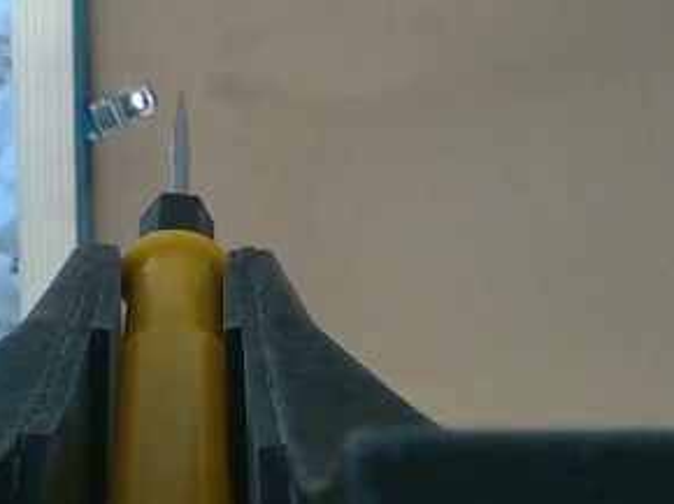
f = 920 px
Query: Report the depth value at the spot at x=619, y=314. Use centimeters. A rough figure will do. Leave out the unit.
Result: 25
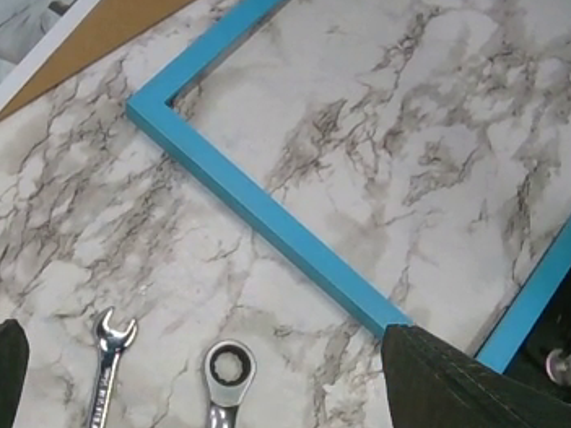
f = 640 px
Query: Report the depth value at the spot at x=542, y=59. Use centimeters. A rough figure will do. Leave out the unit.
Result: 61
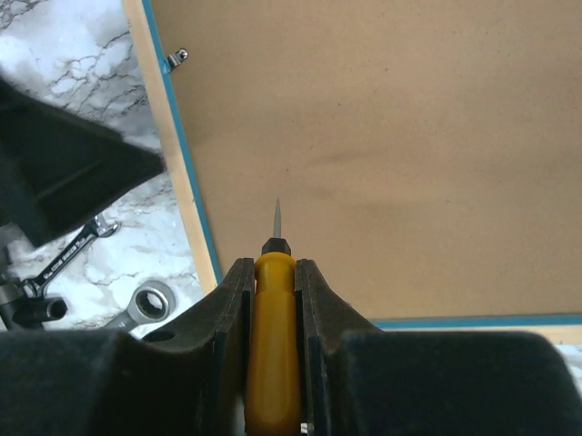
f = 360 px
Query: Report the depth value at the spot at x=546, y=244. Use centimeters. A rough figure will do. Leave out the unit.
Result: 22
